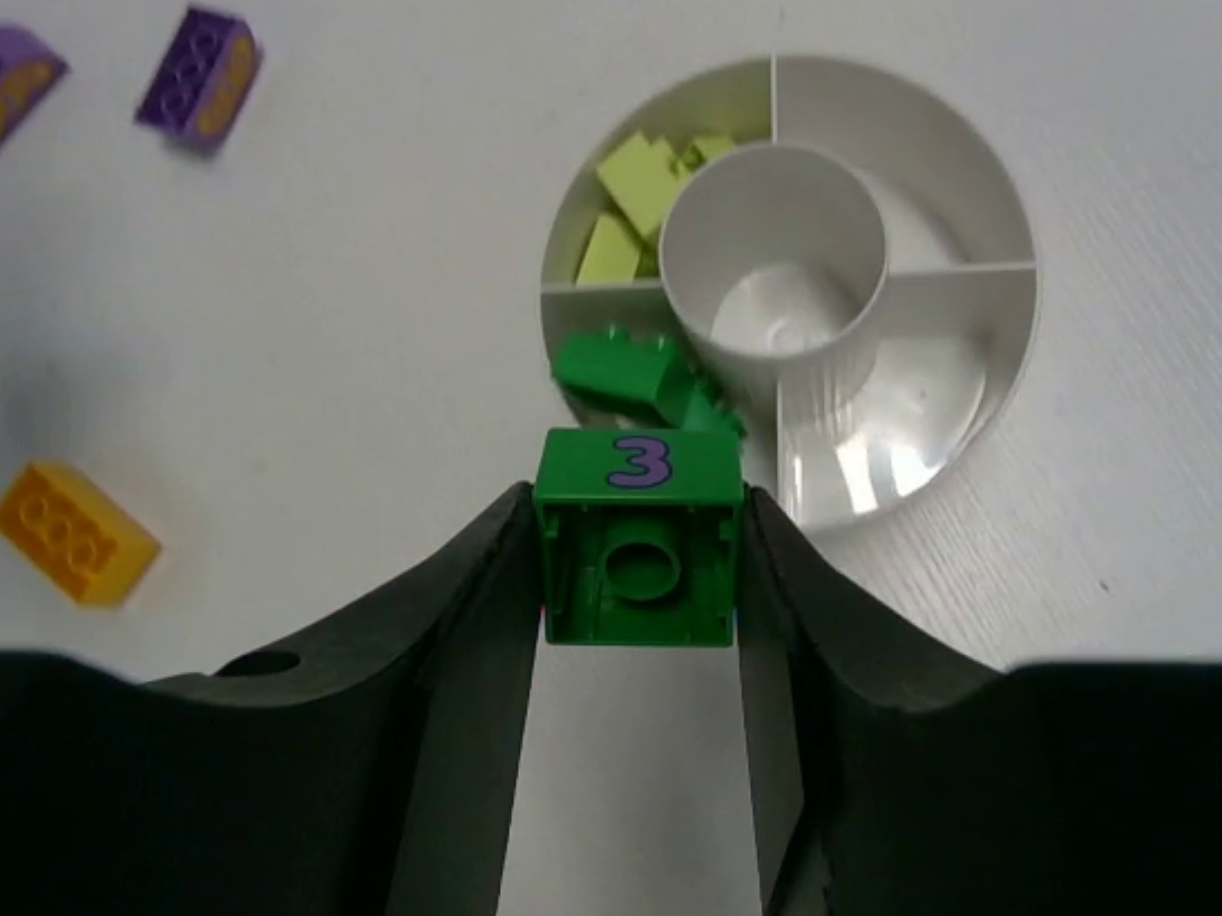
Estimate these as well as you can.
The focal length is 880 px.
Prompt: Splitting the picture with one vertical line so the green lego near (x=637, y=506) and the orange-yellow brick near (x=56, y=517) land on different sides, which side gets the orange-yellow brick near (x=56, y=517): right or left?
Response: Left

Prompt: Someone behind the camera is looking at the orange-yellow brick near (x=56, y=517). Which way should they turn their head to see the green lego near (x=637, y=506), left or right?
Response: Right

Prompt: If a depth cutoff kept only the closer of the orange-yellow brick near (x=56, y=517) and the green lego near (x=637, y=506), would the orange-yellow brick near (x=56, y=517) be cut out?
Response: Yes

